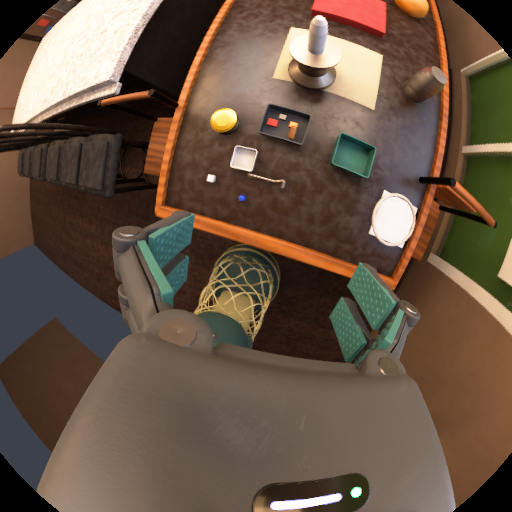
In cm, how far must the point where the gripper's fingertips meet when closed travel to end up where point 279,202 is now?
67.6

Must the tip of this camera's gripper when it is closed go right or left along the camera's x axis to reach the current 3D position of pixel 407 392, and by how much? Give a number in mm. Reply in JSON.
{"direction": "right", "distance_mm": 28}

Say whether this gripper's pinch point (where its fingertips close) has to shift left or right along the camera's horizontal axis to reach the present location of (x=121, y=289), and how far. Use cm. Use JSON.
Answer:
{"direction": "left", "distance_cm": 7.6}

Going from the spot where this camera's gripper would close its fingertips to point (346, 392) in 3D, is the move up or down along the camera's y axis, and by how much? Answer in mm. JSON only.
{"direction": "down", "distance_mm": 17}

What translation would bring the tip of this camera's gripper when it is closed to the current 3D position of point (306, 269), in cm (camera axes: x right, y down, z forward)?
(42.3, 10.5, 149.7)

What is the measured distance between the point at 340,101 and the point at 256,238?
690mm

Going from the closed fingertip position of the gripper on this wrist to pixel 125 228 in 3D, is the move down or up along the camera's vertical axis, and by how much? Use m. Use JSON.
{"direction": "up", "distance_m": 0.023}

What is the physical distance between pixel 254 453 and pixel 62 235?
3978mm

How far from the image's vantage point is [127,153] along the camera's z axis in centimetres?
150.8

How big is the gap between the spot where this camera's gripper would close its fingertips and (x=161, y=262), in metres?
0.07

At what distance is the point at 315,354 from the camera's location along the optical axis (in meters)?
1.96

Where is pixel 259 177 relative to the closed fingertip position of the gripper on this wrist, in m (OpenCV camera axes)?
(0.004, -0.319, 0.594)

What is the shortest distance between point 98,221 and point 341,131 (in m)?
2.65

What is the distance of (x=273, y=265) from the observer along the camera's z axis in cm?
150.1

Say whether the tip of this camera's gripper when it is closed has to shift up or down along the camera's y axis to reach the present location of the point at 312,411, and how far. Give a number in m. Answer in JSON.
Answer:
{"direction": "down", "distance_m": 0.017}

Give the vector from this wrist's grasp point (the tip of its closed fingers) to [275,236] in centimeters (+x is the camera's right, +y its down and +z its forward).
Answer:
(7.2, -9.3, 68.4)

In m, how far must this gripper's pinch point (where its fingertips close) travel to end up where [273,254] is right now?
1.51

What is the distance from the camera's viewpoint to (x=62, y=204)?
1928 mm

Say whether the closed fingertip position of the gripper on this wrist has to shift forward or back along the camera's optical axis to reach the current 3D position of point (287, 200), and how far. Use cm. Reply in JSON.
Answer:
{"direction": "forward", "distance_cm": 62.2}

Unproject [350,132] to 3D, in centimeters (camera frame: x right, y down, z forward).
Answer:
(37.6, -49.2, 60.2)
